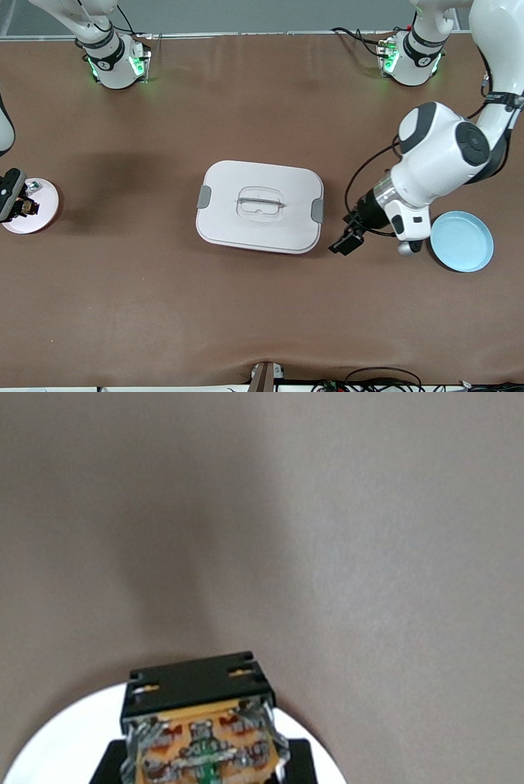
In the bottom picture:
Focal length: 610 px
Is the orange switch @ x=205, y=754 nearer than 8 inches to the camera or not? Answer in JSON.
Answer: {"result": true}
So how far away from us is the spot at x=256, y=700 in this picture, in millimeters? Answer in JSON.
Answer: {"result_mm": 132}
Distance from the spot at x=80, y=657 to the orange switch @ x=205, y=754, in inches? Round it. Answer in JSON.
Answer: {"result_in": 8}
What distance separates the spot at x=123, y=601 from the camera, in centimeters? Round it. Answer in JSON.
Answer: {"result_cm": 30}
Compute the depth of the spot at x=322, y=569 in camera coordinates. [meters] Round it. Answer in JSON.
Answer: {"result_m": 0.30}
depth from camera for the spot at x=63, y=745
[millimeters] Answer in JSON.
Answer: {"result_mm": 304}
